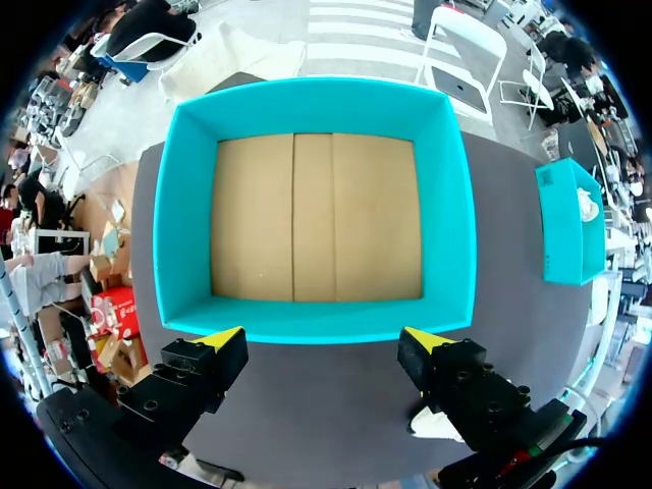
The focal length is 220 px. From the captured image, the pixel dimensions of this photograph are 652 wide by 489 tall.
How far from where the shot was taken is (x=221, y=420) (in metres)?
0.338

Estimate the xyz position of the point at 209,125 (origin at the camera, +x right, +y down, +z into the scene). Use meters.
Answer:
(-0.186, -0.199, 0.270)

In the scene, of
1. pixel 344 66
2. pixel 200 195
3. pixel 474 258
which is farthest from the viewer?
pixel 344 66

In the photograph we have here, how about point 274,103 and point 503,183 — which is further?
point 503,183

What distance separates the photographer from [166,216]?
21.4cm

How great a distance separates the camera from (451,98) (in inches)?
27.44

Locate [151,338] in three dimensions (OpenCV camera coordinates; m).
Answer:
(-0.388, 0.200, 0.336)

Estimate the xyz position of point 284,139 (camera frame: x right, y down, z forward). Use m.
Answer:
(-0.067, -0.188, 0.329)

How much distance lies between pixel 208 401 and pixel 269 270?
0.277m

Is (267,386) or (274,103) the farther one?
(267,386)

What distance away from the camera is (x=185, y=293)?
25.2cm

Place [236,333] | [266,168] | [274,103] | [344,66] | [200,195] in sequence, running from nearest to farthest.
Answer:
[236,333] → [274,103] → [200,195] → [266,168] → [344,66]

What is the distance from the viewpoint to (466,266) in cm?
21.0

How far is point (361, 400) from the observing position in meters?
0.340

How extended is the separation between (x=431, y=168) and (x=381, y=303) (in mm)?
219

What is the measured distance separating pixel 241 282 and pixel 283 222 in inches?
4.71

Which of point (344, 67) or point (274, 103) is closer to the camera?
point (274, 103)

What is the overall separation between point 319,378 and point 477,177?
19.48 inches

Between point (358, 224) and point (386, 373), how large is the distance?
0.903 feet

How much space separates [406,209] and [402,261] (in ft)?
0.281

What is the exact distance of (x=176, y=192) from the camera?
0.762 ft

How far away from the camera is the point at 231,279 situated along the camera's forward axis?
33.2 centimetres

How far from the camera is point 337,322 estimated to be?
245mm
